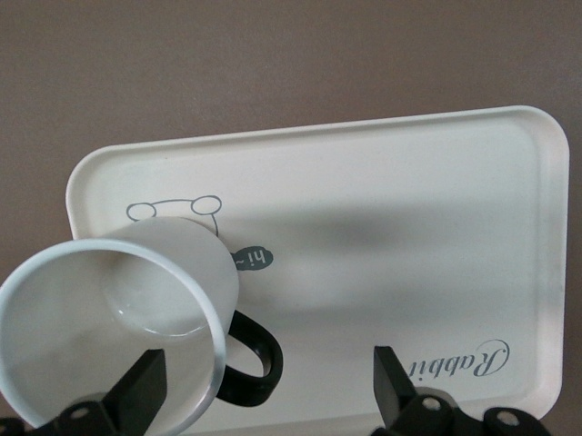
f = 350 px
- Gripper needs to go left or right to reach the cup near (119, 318)?
= left
- Compute the distance along the gripper's forward axis from the finger tips to the cup near (119, 318). (Unit: centimetres) Number only.
= 5.8
